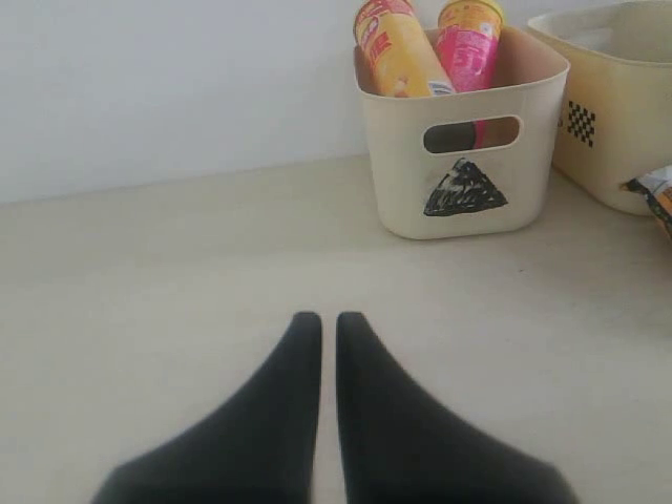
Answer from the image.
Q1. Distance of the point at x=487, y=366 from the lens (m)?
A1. 0.349

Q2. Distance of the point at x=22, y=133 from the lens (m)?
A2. 0.642

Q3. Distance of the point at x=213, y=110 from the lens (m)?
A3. 0.638

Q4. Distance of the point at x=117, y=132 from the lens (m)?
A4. 0.648

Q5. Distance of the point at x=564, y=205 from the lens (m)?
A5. 0.515

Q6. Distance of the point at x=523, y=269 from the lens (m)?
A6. 0.436

